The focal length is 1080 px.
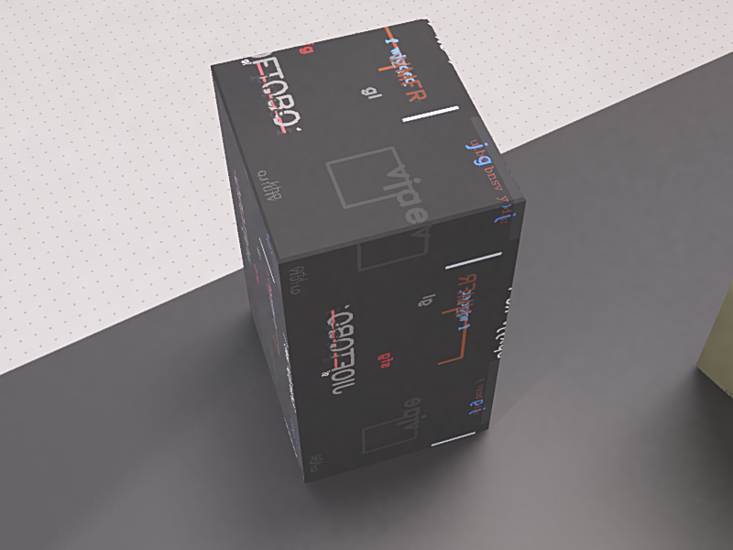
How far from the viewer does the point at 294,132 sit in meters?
0.297

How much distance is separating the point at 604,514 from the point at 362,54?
6.76 inches

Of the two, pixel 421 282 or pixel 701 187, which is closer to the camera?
pixel 421 282

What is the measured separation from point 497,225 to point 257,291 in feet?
0.336

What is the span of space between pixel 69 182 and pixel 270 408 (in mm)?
1378

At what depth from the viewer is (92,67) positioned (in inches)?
72.50

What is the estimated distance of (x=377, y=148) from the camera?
29.4 cm

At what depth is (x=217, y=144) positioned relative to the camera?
1730mm

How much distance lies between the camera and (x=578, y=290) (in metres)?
0.418

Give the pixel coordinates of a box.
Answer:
(370,240)

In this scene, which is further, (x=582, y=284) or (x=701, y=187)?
(x=701, y=187)

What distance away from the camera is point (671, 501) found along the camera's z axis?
0.364 metres

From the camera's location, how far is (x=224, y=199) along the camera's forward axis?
5.447ft

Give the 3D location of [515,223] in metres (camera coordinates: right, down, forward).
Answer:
(0.040, -0.014, 0.289)

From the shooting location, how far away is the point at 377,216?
27.9 cm

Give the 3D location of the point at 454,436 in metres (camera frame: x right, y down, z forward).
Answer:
(0.030, 0.056, 0.377)

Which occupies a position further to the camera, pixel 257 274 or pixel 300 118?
pixel 257 274

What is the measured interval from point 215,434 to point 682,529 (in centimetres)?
16.2
